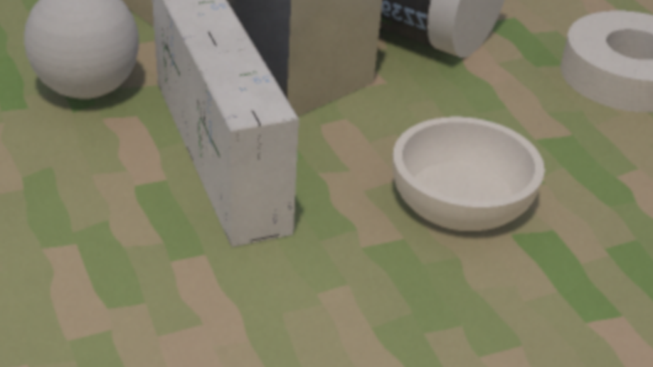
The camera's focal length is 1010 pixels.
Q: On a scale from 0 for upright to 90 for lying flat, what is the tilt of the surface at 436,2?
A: Approximately 13 degrees
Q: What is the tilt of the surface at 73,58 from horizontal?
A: Approximately 77 degrees
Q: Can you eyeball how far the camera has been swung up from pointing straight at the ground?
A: Approximately 52 degrees
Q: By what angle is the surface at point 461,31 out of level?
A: Approximately 90 degrees
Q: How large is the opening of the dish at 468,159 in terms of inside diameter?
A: Approximately 2 in
